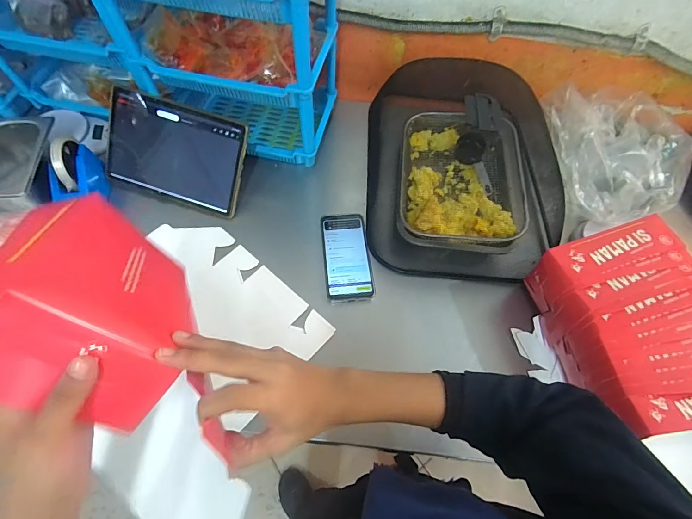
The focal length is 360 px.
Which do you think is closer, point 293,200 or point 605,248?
point 605,248

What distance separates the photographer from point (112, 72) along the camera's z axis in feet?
2.668

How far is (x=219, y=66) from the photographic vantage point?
2.018 ft

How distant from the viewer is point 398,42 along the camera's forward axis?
0.763 m

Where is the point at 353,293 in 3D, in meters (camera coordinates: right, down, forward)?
(0.013, 0.056, 0.588)

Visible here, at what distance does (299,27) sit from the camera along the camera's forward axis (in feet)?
1.553

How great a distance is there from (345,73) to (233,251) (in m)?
0.500

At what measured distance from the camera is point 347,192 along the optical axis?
778mm

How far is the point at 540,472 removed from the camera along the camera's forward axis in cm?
26.7

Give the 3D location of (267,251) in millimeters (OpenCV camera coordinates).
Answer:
(-138, -13, 629)

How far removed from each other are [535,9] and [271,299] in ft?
2.357

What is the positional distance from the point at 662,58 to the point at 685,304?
55.1 cm

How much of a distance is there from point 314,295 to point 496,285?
311mm

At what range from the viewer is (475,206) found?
64.8 centimetres

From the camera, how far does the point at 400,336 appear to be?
1.853 ft

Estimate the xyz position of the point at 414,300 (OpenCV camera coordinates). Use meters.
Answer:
(0.115, 0.069, 0.595)

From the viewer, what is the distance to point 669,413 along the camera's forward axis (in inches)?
15.40

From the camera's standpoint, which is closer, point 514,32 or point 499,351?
point 499,351

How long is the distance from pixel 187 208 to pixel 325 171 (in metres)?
0.290

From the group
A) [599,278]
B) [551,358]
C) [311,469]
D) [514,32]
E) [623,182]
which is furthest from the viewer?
[311,469]

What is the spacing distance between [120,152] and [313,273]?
43.6 centimetres

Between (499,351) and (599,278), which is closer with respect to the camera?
(599,278)

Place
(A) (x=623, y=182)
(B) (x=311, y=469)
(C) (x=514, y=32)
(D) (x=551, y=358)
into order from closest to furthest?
(D) (x=551, y=358) → (A) (x=623, y=182) → (C) (x=514, y=32) → (B) (x=311, y=469)
